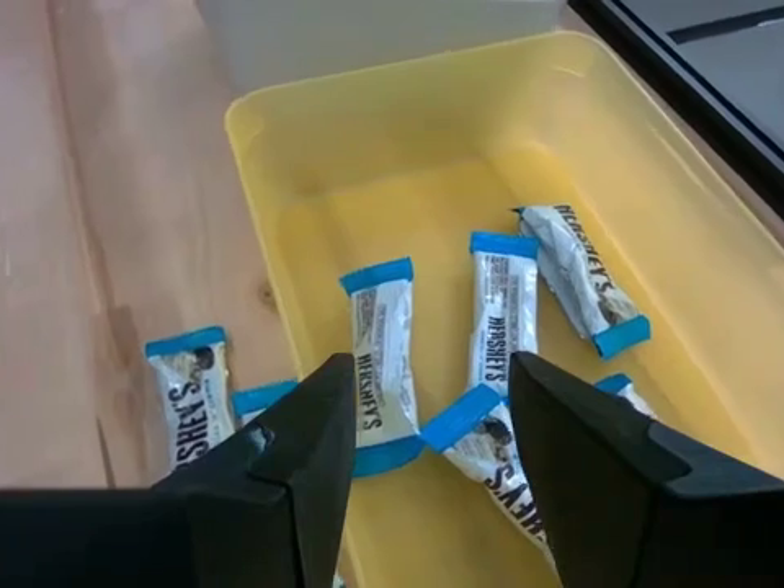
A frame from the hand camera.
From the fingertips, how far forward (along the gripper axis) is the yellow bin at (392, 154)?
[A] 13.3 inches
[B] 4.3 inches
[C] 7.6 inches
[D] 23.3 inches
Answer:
[C] 7.6 inches
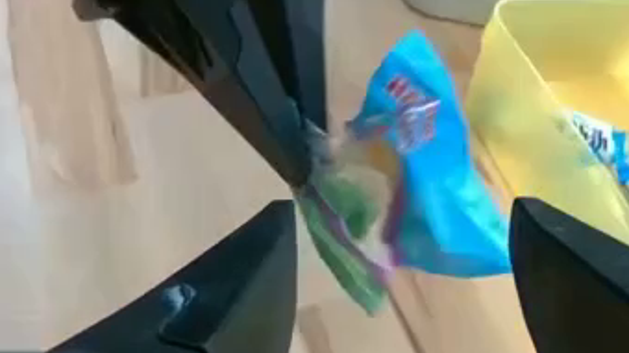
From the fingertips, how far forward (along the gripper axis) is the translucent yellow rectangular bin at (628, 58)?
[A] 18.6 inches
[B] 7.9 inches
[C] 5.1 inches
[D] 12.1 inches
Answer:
[D] 12.1 inches
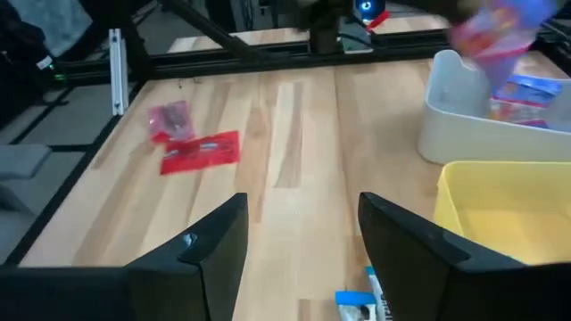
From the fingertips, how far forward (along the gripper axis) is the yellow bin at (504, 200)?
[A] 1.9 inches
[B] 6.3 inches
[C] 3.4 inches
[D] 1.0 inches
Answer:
[B] 6.3 inches
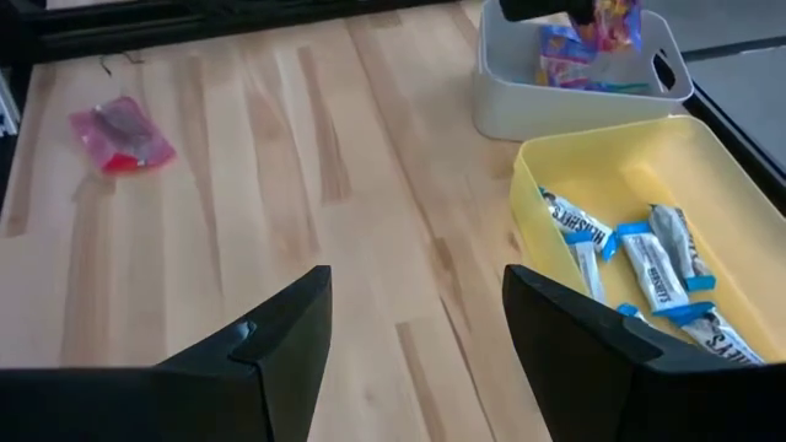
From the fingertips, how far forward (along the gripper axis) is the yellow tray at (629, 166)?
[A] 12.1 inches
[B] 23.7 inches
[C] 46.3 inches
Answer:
[A] 12.1 inches
